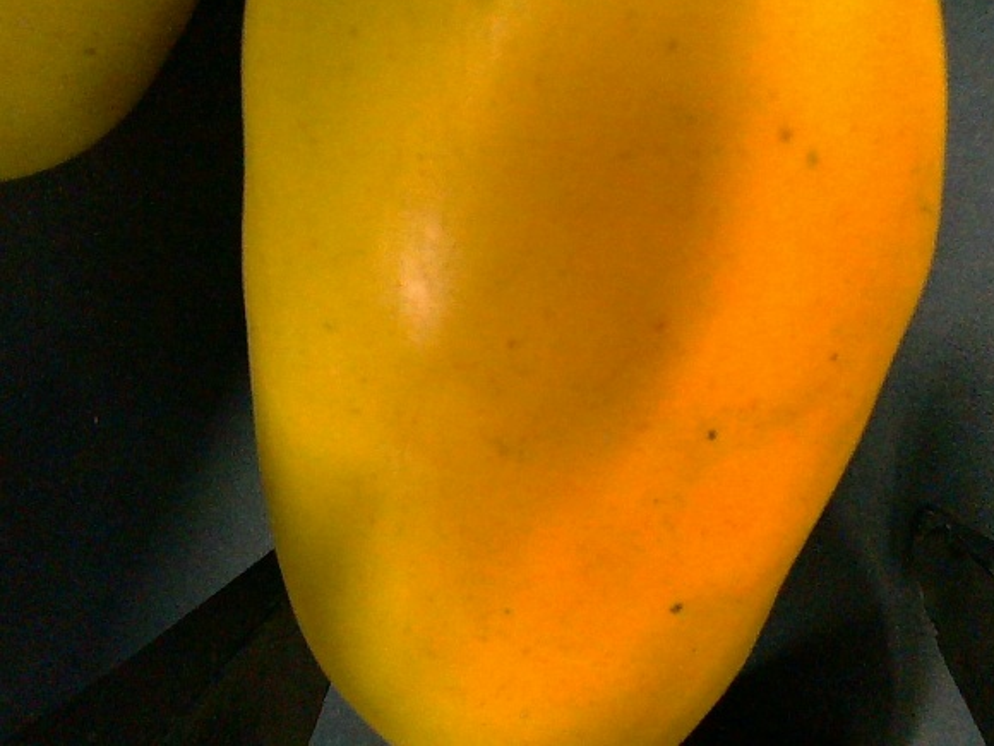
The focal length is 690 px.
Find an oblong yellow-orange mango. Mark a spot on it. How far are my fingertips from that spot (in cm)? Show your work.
Where the fingertips would meet: pixel (602, 496), depth ≈ 10.0 cm
Oblong yellow-orange mango: pixel (583, 335), depth ≈ 5.0 cm
Ahead = object depth - fingertip depth = 5.0 - 10.0 = -5.0 cm
Right of the fingertips ≈ -0.5 cm
Down from the fingertips ≈ -2.3 cm
Total distance = sqrt(ahead^2 + right^2 + down^2) = sqrt((-5.0)^2 + (-0.5)^2 + (-2.3)^2) = 5.5 cm
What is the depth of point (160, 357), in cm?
11.2
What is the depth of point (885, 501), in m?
0.097
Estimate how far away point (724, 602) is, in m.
0.060
